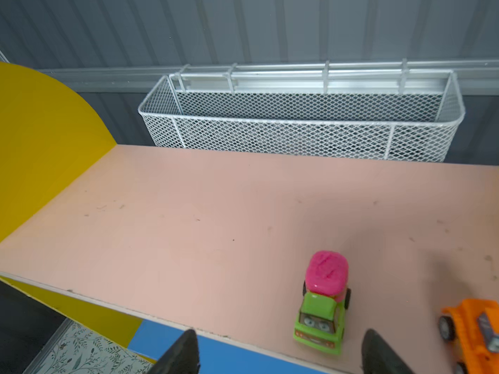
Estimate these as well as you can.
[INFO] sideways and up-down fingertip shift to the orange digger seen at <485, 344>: 10 centimetres to the right, 2 centimetres down
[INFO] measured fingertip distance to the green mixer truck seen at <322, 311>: 5 centimetres
